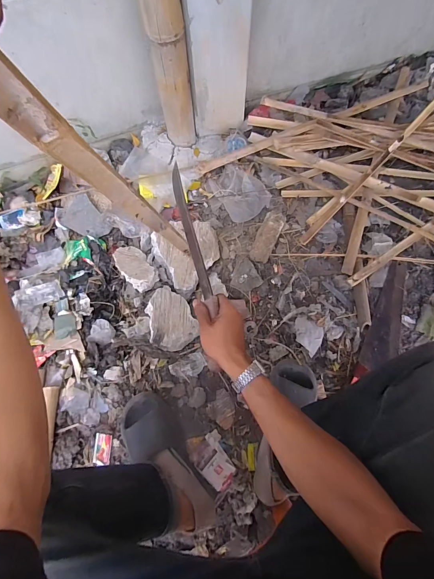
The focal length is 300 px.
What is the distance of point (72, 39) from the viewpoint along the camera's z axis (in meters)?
0.703

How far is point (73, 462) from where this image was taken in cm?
74.2

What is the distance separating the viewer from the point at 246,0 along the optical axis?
0.678m

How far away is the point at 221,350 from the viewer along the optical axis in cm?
50.1

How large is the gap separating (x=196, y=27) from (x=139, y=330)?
0.776 m

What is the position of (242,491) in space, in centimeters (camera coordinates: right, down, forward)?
(6.0, 45.1, 71.2)

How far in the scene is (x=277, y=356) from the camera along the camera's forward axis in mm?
800

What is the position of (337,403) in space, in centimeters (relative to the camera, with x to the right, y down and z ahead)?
(23.5, 21.9, 59.7)

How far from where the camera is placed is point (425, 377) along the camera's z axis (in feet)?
1.297

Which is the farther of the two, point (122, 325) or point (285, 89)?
point (285, 89)

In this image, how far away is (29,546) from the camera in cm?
20.5

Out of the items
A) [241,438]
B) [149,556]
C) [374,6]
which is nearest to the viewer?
[149,556]

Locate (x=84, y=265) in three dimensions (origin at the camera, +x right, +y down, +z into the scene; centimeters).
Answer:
(-39.5, -7.4, 92.0)

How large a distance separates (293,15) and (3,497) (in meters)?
1.158

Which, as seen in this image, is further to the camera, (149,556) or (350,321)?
(350,321)

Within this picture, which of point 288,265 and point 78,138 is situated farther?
point 288,265

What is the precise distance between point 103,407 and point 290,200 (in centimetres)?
79.9

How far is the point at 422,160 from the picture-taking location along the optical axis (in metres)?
0.958

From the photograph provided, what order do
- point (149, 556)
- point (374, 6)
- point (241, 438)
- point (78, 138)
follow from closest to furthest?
point (78, 138), point (149, 556), point (241, 438), point (374, 6)

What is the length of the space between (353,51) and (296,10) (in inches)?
11.40

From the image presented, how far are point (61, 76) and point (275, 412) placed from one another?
93.4cm

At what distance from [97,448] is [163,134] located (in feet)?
3.061

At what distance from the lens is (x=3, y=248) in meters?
0.886
